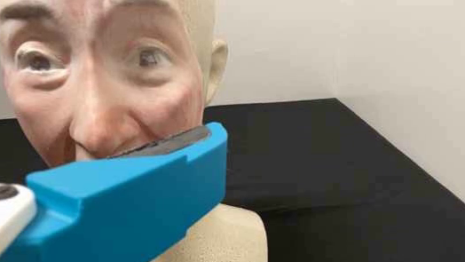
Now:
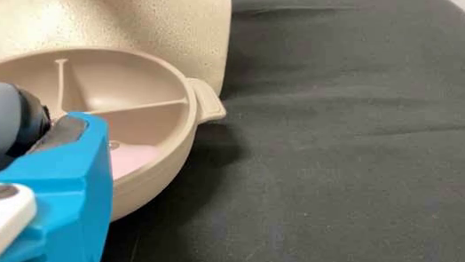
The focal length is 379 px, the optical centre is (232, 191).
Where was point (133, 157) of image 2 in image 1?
out of view
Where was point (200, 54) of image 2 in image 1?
out of view
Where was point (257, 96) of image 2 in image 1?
out of view
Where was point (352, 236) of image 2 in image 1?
out of view
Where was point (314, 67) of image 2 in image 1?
out of view
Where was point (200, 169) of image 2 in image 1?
out of view
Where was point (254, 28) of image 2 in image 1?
[280, 233]
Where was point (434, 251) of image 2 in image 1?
out of view
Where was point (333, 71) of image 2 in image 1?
out of view
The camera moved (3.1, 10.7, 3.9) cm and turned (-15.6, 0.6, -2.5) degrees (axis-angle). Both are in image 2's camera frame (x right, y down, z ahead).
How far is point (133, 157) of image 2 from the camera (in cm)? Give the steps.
Match in image 1: out of view, so can't triangulate
Depth by eye: about 25.3 cm
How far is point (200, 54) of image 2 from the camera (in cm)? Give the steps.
Match in image 1: out of view, so can't triangulate
Depth by eye: about 31.0 cm
